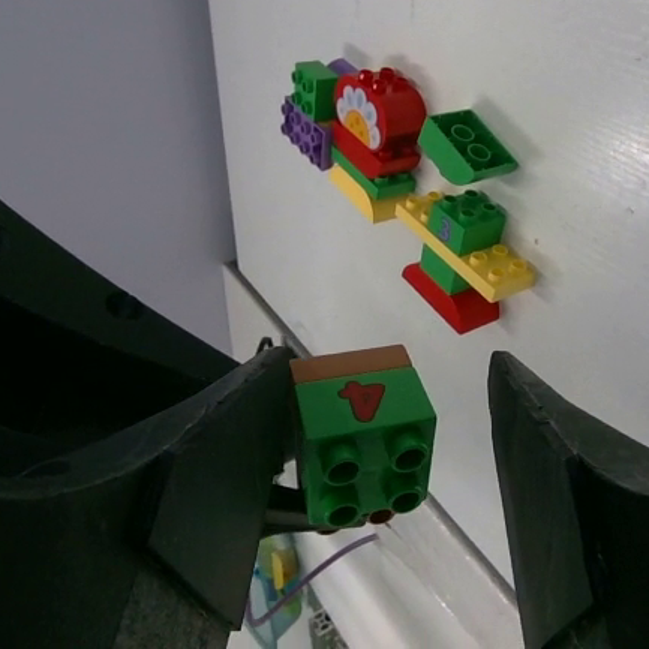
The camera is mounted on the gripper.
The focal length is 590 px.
- Suppose the green brick @ x=361, y=468 and the green lego @ x=459, y=143 swapped positions. From the camera's view, which side of the green brick @ x=361, y=468 would the green lego @ x=459, y=143 sit on, left or right?
- Left.
- Would a student be correct in claiming the camera is closer to the green brick @ x=361, y=468 than to the green lego @ x=459, y=143?
- Yes.
- If this photo were mirrored by mistake, on which side of the green brick @ x=361, y=468 would the green lego @ x=459, y=143 appear, left or right?
- Left.
- Pulled directly away from the camera, would the green brick @ x=361, y=468 lead the way ahead of the green lego @ x=459, y=143?
- No.
